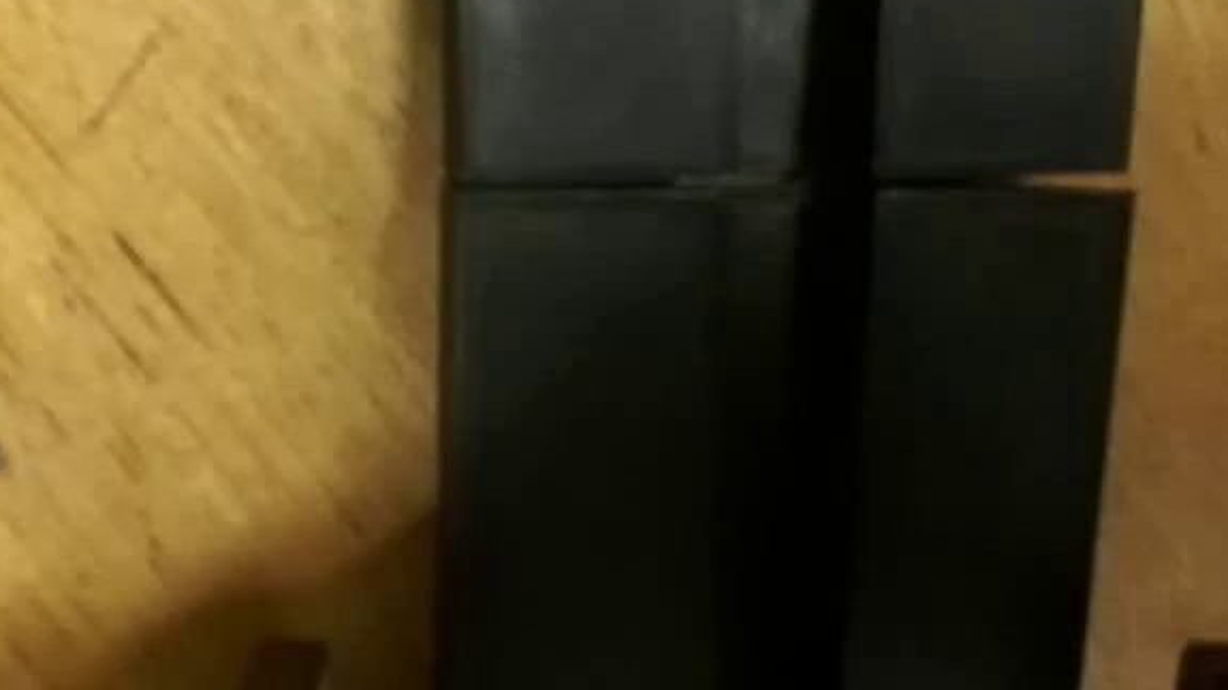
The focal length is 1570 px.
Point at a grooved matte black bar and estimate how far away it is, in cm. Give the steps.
Location: (998, 259)
Opposite edges: (852, 604), (1084, 623)
Apparent span = sqrt((1084 - 852)^2 + (623 - 604)^2) = 233 px
Physical span: about 2.4 cm
Distance = focal length * physical span / apparent span = 1570 * 2.4 / 233 = 16.2 cm
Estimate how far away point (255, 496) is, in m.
0.157
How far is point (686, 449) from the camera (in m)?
0.150
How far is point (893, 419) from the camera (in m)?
0.152
